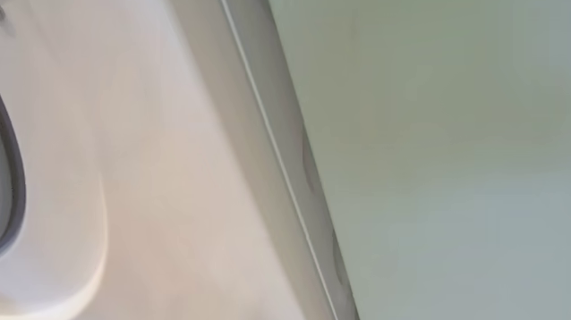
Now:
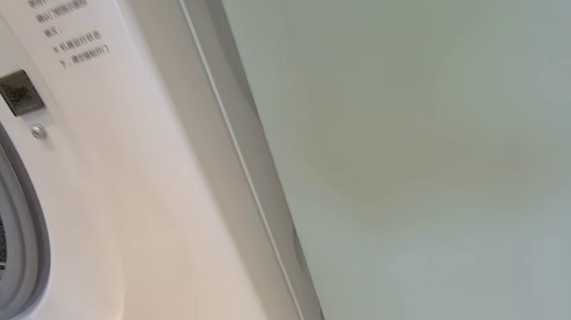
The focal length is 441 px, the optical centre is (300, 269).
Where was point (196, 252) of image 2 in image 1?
[187, 161]
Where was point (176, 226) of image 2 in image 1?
[161, 127]
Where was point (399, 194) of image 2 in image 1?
[437, 75]
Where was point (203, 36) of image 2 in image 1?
out of view
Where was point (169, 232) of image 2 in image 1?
[154, 136]
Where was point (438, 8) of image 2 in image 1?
out of view
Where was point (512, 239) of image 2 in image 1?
out of view
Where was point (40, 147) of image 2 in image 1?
out of view
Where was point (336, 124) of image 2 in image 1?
out of view
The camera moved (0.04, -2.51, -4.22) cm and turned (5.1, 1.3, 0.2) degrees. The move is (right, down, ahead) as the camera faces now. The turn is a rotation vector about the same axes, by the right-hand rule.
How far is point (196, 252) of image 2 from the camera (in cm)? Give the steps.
In image 1: (187, 161)
Lens distortion: small
Corrected for the turn = (187, 161) rotated by (-5.1, -1.3, -0.2) degrees = (178, 202)
Parallax in y = 202 − 252 = -50 px
Pixels from centre = 202 − 269 = -67 px
Depth = (focal length × move down − pixels from centre × move ahead) / parallax = (441 × (-2.51) − (-67) × (-4.22)) / (-50) = (-1106.91 − 282.74) / (-50) = -1389.65 / (-50) = 27.8 cm
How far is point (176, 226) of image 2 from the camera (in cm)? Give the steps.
In image 1: (161, 127)
Lens distortion: small
Corrected for the turn = (161, 127) rotated by (-5.1, -1.3, -0.2) degrees = (153, 169)
Parallax in y = 169 − 226 = -57 px
Pixels from centre = 169 − 269 = -100 px
Depth = (focal length × move down − pixels from centre × move ahead) / parallax = (441 × (-2.51) − (-100) × (-4.22)) / (-57) = (-1106.91 − 422) / (-57) = -1528.91 / (-57) = 26.8 cm
